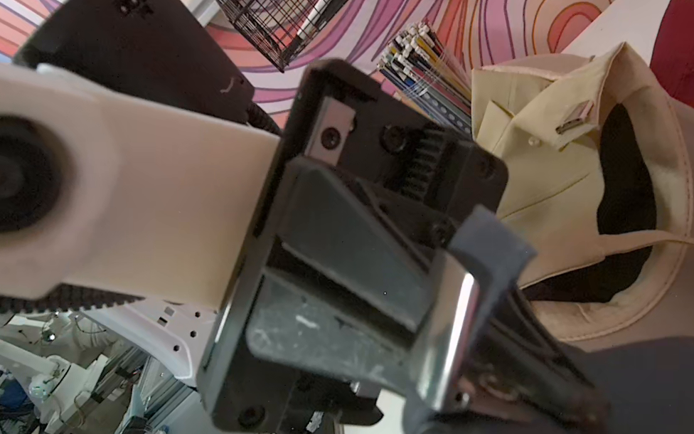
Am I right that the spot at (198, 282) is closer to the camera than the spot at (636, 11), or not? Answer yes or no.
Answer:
yes
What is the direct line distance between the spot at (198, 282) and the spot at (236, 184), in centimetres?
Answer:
approximately 2.9 centimetres
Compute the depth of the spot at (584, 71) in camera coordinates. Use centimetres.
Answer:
approximately 30.1 centimetres
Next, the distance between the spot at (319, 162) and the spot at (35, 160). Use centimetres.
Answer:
approximately 5.8 centimetres
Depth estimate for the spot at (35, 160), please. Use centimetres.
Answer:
approximately 9.9 centimetres
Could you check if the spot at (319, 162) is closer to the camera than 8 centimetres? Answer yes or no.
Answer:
no
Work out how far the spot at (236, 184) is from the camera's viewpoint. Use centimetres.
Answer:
approximately 14.3 centimetres
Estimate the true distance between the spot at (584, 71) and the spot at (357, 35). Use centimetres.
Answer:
approximately 46.6 centimetres
